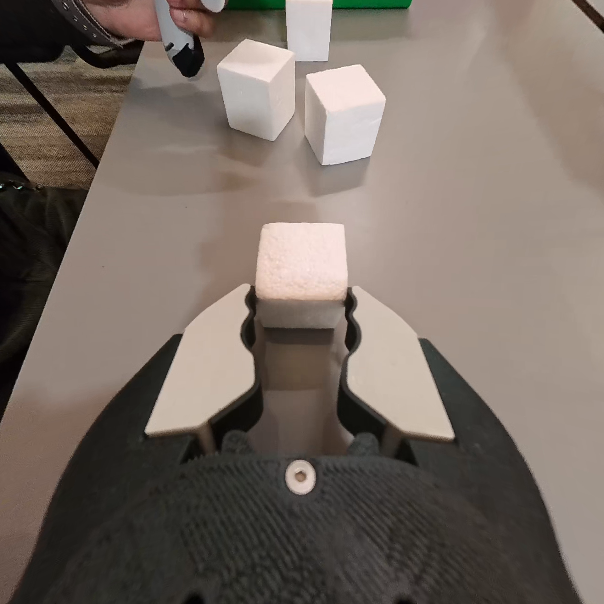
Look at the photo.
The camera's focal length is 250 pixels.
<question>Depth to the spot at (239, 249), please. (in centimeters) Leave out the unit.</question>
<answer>19.7</answer>
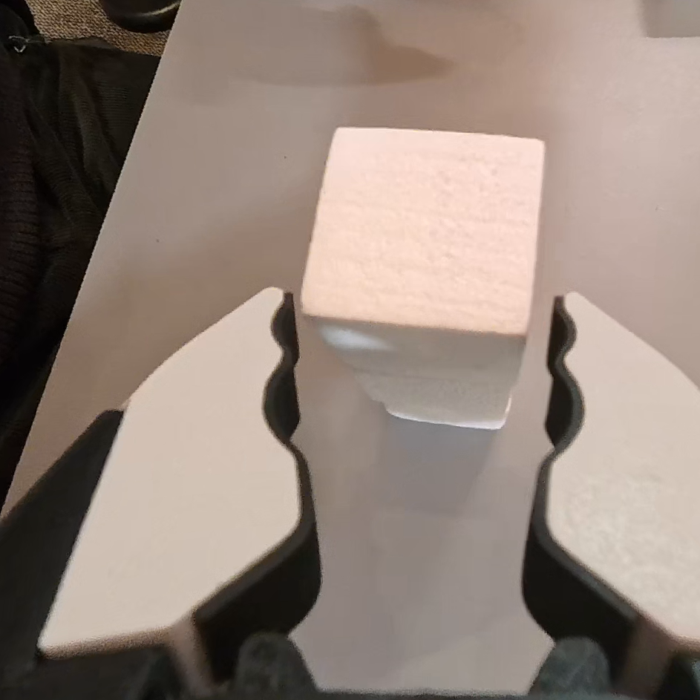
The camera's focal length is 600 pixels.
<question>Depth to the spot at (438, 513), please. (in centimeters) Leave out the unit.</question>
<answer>25.5</answer>
